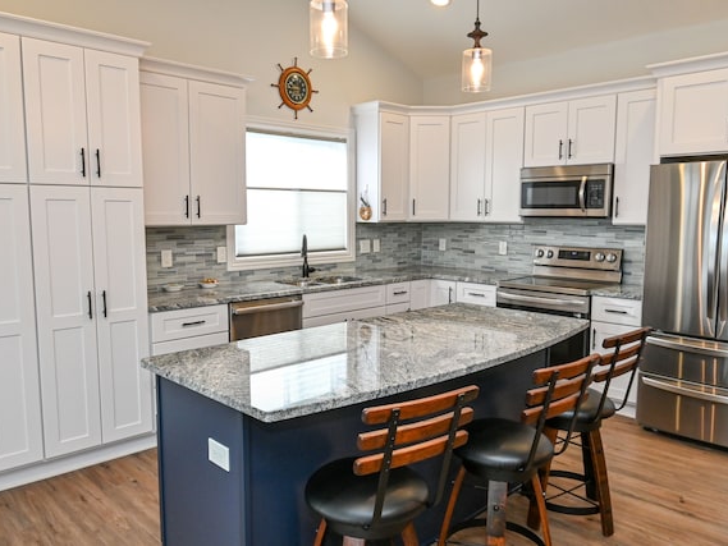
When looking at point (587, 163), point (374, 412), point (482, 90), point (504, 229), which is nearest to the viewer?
point (374, 412)

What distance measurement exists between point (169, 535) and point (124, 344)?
146 centimetres

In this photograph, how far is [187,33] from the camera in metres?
4.18

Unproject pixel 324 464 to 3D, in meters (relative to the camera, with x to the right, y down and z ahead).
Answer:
(-0.14, 0.67, 2.02)

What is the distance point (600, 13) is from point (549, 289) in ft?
6.88

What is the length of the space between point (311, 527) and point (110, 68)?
271 cm

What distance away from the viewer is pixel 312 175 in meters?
5.09

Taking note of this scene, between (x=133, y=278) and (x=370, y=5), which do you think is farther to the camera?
(x=370, y=5)

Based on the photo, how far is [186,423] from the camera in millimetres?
2121

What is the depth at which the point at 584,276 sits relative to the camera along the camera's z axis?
484cm

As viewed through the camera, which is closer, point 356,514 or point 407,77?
point 356,514

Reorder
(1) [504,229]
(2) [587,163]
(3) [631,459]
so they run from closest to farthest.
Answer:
(3) [631,459]
(2) [587,163]
(1) [504,229]

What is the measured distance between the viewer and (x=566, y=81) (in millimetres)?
4986

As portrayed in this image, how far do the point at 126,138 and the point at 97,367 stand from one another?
4.38 ft

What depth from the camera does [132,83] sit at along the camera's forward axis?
133 inches

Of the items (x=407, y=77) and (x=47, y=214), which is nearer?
(x=47, y=214)

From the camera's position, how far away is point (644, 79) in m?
4.14

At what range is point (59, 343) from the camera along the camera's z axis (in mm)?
3198

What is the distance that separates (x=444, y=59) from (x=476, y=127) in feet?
2.79

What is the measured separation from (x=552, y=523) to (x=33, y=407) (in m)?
2.74

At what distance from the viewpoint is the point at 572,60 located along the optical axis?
195 inches

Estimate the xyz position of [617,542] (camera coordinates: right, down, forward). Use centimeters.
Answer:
(114, 122, 263)

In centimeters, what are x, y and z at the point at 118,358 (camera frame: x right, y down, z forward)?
(-145, 51, 343)
